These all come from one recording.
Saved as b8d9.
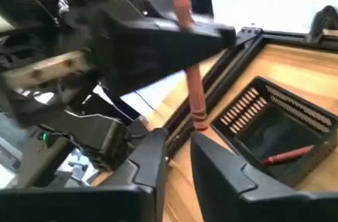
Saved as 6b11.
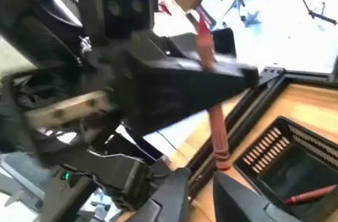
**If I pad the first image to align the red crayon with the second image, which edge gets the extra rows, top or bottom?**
Top.

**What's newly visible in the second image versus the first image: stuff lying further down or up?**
Up.

